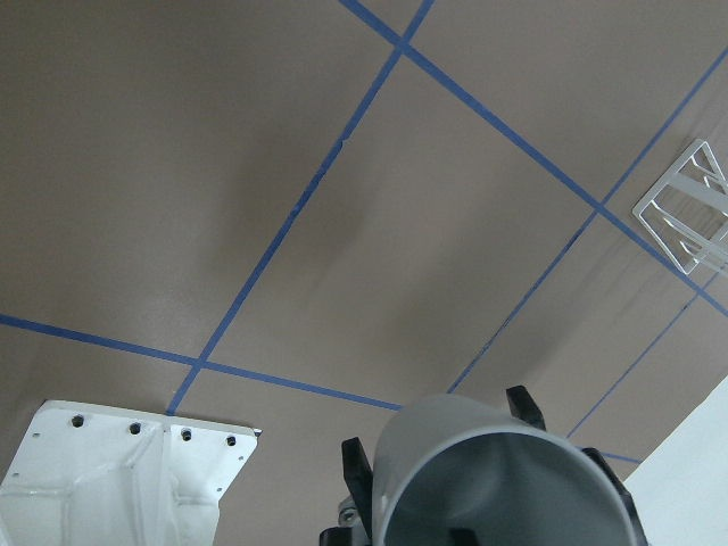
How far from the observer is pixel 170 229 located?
49.3cm

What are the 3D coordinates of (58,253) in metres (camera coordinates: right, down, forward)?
(-0.268, -0.020, 0.463)

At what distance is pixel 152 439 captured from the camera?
0.604m

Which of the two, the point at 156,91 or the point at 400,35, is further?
the point at 400,35

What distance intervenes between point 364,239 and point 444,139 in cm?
13.7

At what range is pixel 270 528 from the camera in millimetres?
813

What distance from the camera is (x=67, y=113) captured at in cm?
40.9

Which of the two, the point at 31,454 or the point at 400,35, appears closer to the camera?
the point at 400,35

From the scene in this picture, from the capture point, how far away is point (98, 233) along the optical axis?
468 mm

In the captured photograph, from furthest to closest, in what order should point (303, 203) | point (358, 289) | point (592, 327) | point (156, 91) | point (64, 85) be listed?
point (592, 327), point (358, 289), point (303, 203), point (156, 91), point (64, 85)

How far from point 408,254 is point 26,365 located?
0.412 metres

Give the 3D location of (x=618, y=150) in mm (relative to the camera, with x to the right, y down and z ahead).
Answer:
(326, -161, 680)

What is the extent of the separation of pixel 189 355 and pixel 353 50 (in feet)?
1.168

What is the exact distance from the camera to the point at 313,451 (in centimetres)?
75.5

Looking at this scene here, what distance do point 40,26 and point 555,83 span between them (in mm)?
490

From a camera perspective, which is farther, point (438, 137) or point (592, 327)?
point (592, 327)

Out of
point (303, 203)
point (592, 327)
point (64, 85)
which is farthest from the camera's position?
point (592, 327)

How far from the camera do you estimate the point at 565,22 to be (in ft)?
1.794

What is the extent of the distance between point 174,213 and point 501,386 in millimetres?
598

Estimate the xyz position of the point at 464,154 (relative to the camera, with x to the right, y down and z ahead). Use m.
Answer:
(0.110, -0.135, 0.585)

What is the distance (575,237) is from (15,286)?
66.4cm

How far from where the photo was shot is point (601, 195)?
0.713 metres

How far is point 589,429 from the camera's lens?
1086 mm
